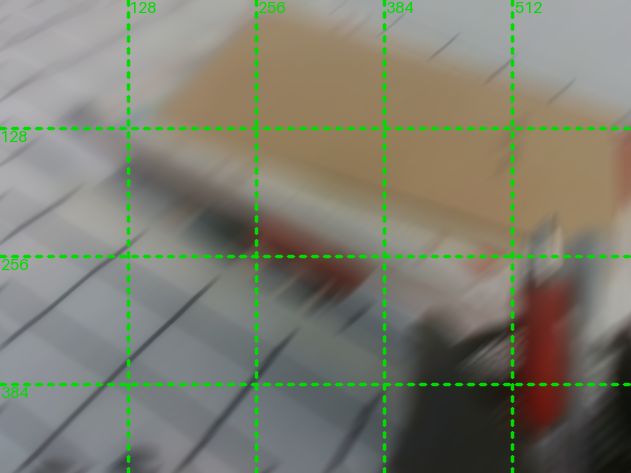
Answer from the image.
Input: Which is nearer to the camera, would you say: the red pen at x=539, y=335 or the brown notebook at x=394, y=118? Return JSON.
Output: {"answer": "red pen"}
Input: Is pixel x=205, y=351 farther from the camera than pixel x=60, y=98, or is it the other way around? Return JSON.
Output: {"answer": "pixel x=60, y=98"}
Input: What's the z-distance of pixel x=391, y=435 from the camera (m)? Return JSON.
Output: {"answer_m": 0.24}
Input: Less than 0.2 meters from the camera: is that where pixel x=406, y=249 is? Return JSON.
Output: {"answer": false}
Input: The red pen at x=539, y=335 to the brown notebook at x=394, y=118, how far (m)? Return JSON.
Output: {"answer_m": 0.16}
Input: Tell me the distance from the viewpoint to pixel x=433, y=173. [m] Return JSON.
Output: {"answer_m": 0.26}
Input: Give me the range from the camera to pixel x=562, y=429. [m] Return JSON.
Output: {"answer_m": 0.17}
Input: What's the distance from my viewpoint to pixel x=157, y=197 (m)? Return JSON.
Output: {"answer_m": 0.27}
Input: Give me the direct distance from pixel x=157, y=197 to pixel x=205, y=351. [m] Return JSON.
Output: {"answer_m": 0.07}
